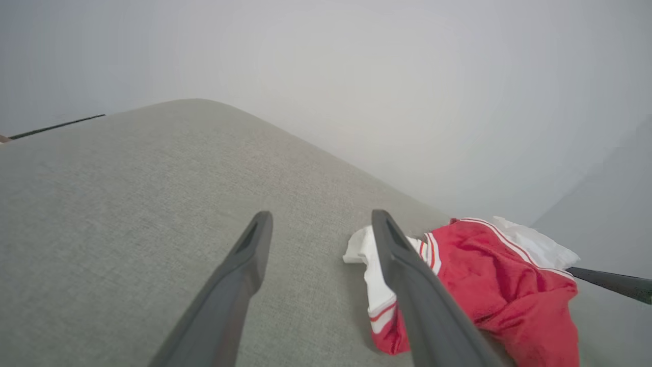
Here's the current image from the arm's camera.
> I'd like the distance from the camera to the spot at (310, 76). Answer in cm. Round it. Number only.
60
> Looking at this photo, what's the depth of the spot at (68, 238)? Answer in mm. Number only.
190
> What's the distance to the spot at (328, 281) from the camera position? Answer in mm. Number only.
234
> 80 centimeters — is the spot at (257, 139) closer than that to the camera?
Yes
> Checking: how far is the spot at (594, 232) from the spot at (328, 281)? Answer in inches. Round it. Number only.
34
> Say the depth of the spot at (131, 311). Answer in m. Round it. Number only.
0.17
